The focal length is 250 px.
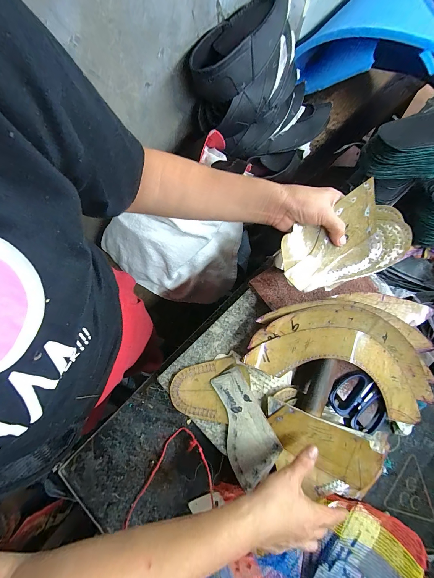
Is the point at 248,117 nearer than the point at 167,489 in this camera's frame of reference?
No

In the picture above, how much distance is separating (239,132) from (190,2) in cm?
26.6

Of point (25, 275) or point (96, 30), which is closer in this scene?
point (25, 275)

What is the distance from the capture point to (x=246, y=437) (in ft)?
1.226

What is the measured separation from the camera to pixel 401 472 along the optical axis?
1.322 feet

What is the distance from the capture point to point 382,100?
1.048m

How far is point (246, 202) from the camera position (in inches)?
12.89

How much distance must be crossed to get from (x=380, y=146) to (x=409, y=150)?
0.043 m

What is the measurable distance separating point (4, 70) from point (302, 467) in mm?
439

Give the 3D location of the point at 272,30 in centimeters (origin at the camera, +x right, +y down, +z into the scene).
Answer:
(12.8, -59.0, 57.5)

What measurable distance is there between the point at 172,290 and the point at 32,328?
0.493 meters

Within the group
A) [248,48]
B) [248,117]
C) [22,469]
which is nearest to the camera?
[22,469]

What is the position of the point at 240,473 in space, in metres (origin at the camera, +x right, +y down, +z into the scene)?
(0.034, 0.273, 0.372)

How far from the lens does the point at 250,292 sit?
453 mm

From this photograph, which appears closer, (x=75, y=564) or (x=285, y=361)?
(x=75, y=564)

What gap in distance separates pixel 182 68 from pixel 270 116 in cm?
25.7

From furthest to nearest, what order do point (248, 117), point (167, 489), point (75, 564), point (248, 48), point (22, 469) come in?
point (248, 117) > point (248, 48) > point (167, 489) > point (22, 469) > point (75, 564)

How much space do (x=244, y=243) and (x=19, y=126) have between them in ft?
1.927

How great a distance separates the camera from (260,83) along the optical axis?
0.627m

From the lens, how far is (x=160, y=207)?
13.93 inches

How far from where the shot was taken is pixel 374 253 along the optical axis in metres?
0.347

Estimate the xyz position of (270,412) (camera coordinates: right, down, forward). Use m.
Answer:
(0.079, 0.181, 0.369)

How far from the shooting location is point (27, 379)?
0.225 m
